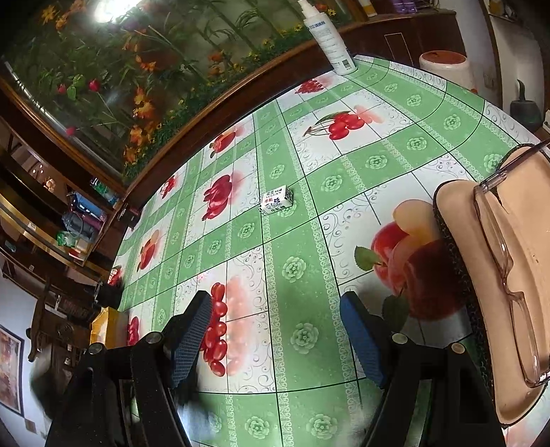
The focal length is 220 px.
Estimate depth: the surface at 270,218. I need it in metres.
The camera is 0.229 m from the surface at 270,218.
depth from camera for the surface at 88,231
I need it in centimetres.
Somewhere near 128.9 cm.
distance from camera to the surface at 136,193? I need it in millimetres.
Roughly 1264 mm.
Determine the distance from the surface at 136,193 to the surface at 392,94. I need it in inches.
Straight line: 59.6 in.
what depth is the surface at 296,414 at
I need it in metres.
It's roughly 0.107 m from the lens.
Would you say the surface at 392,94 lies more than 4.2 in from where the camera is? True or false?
true
